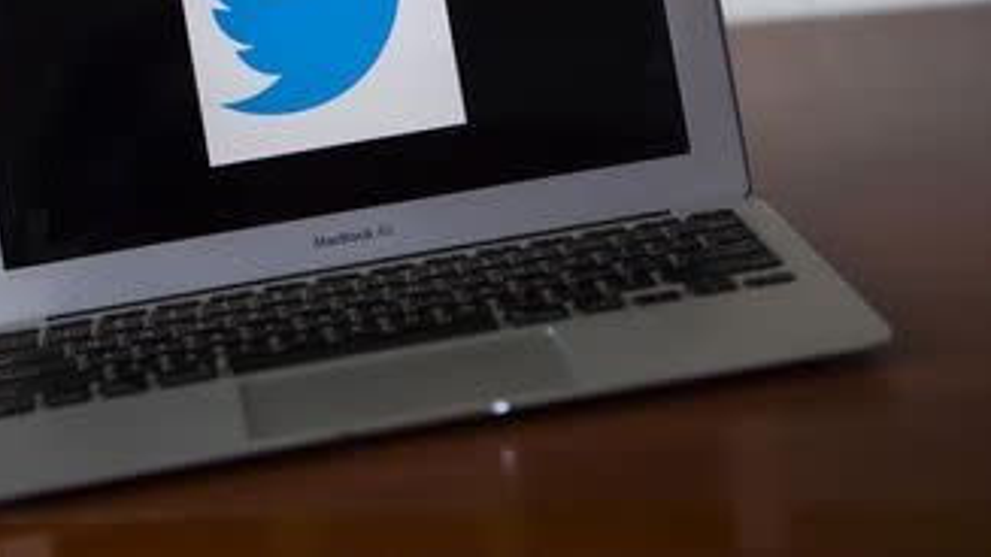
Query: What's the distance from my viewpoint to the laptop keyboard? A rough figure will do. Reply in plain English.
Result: 40in or so.
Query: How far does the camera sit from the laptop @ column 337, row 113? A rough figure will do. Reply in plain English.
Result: Approximately 42in.
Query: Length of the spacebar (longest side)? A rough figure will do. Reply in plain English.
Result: 4in, roughly.
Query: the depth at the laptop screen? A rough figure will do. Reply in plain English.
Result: Maybe 42in.
